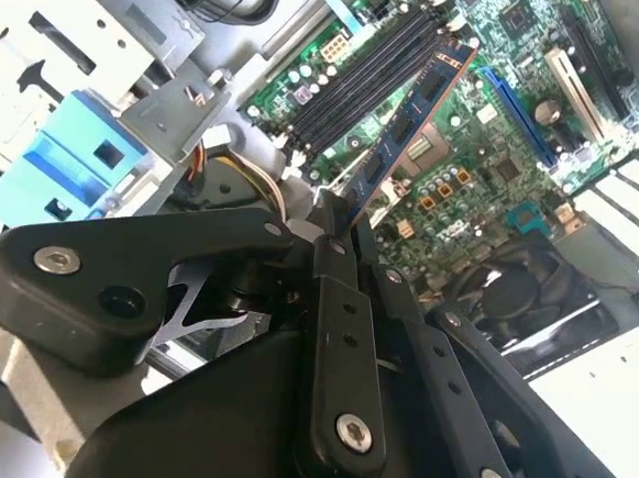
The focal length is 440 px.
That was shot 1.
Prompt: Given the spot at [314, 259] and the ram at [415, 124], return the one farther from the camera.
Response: ram at [415, 124]

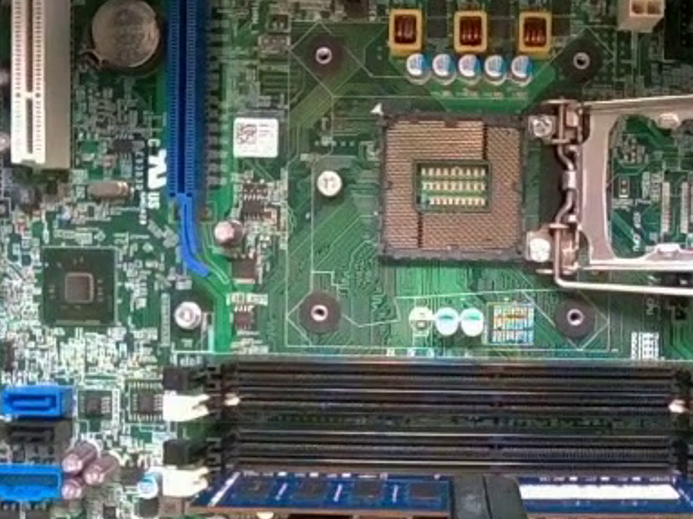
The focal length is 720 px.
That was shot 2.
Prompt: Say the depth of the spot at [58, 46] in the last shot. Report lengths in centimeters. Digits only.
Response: 21.4

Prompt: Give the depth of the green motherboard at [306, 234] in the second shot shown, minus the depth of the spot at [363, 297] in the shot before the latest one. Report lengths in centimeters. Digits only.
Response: 11.7

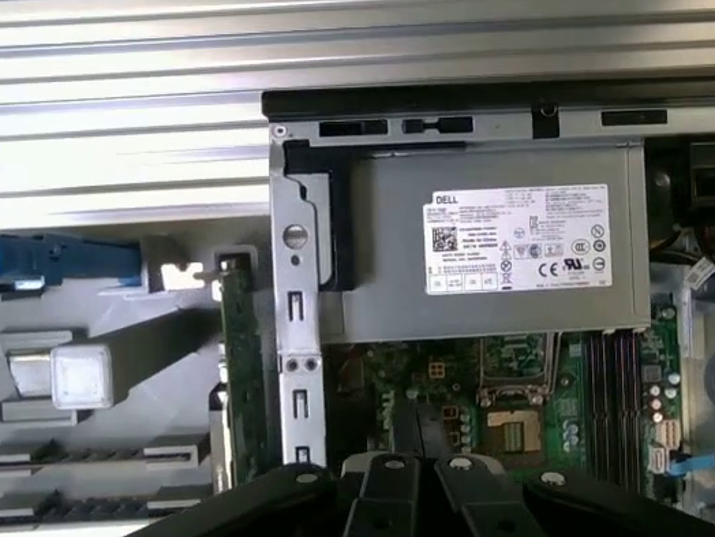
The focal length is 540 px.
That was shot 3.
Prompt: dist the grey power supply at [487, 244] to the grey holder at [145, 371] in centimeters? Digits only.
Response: 18.9

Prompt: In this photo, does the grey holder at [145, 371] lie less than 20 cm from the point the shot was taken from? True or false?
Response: False

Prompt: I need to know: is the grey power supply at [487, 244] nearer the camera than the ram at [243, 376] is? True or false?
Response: True

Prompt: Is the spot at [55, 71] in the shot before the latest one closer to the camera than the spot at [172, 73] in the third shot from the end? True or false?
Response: True

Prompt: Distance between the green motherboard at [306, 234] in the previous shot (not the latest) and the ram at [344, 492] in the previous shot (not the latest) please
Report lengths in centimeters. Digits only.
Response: 7.4

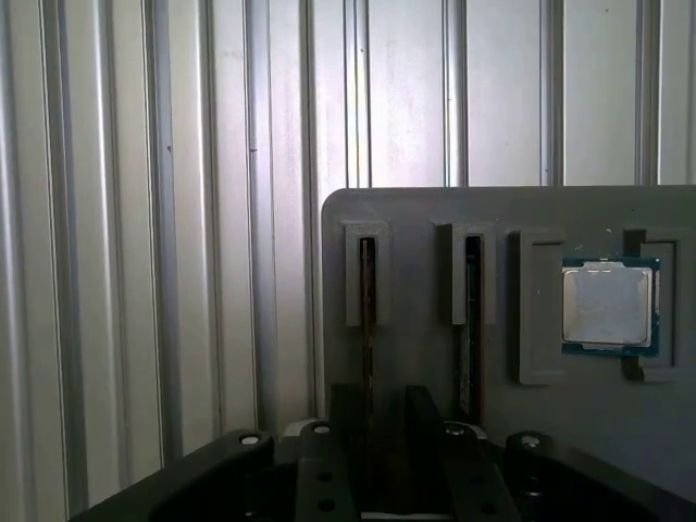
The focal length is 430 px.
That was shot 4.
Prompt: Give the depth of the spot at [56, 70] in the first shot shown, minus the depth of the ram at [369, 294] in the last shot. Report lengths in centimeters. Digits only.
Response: 3.6

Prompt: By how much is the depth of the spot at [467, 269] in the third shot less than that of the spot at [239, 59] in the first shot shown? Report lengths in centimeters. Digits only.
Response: 11.3

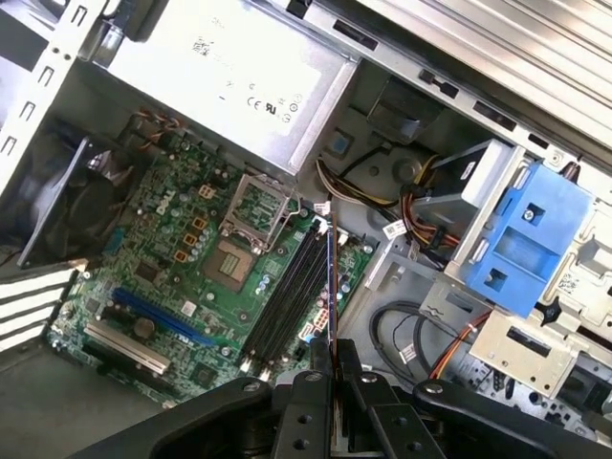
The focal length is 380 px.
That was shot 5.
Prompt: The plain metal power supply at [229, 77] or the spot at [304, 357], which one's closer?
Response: plain metal power supply at [229, 77]

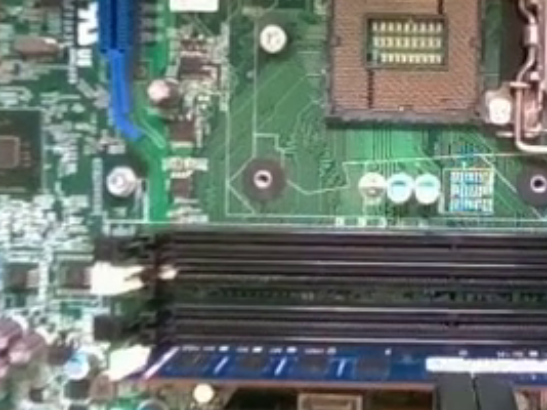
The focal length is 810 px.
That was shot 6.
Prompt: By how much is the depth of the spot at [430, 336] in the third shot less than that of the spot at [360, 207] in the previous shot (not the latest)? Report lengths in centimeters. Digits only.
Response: 15.5

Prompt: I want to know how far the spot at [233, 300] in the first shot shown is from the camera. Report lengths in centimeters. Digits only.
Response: 10.6

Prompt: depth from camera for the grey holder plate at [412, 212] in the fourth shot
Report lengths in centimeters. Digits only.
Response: 16.4

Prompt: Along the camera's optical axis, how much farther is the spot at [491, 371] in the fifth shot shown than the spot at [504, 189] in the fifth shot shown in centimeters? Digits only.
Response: 13.8

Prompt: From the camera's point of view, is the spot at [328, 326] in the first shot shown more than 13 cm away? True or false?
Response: False

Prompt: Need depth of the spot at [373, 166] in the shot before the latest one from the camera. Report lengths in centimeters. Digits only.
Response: 37.9

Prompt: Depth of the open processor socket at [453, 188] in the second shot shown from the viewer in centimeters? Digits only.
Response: 20.7

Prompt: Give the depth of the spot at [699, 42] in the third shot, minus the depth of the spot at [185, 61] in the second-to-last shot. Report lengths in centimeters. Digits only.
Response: 14.2

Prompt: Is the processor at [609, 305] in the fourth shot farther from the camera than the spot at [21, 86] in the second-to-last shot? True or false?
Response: False

